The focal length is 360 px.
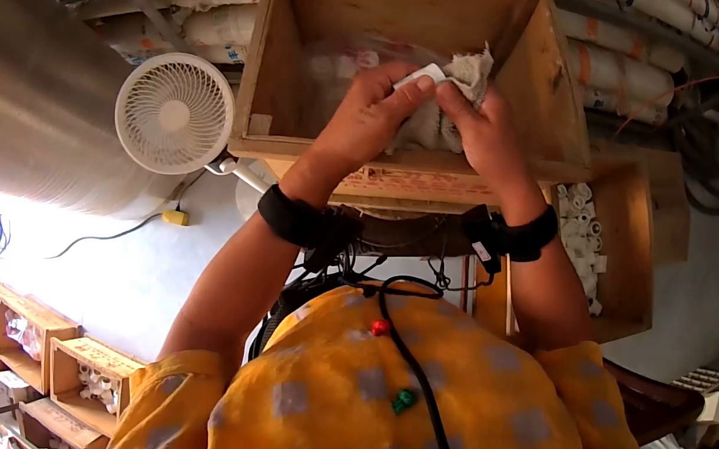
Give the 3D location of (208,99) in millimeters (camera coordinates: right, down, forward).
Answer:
(-271, -222, 586)

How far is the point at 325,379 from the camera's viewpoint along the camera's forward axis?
0.237 meters

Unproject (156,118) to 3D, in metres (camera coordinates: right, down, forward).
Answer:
(-0.361, -0.182, 0.555)

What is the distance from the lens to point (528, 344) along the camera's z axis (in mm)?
342

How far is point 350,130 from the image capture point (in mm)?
293

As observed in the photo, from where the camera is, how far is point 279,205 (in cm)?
30.3

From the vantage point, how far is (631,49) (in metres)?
0.999

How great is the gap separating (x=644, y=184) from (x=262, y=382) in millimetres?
899

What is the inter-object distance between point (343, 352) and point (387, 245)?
0.603m

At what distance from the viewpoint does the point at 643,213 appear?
67.9 cm

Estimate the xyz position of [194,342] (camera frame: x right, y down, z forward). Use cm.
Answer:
(-14.1, 10.8, 28.4)

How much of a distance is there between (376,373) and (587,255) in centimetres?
81.7

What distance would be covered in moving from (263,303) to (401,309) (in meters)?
0.132

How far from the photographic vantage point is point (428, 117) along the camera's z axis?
0.309m

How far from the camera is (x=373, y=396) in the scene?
0.228 metres

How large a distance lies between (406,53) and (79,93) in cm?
79.6

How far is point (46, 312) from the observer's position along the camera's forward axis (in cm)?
118.7
